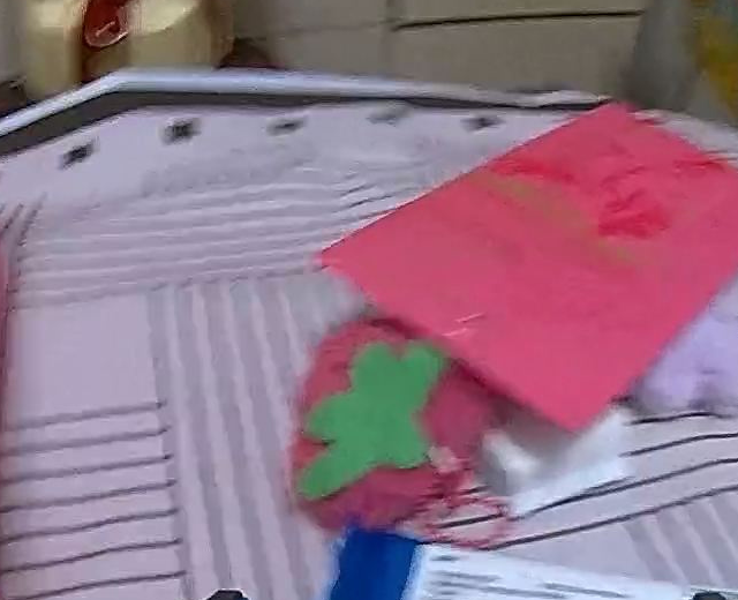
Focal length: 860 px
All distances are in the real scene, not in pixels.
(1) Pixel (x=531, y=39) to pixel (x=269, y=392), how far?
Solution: 0.917 m
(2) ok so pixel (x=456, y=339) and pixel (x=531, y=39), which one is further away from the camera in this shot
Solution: pixel (x=531, y=39)
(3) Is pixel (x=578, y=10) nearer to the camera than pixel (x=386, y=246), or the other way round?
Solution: pixel (x=386, y=246)
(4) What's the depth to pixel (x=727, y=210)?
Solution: 0.294 m
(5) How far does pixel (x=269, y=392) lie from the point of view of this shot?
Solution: 0.276 m
